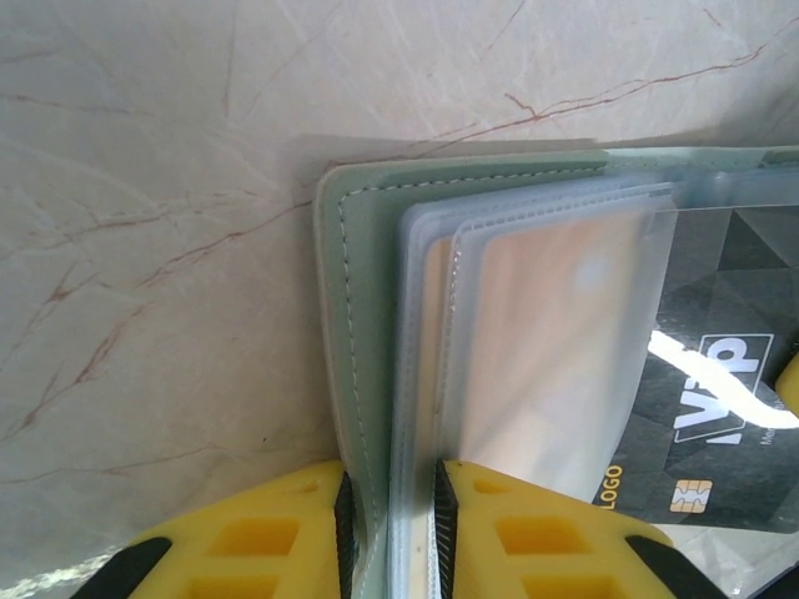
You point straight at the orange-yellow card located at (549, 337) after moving 29 mm right and 25 mm up.
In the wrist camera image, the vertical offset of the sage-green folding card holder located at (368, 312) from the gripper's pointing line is 35 mm up.
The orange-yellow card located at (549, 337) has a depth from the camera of 94 mm.
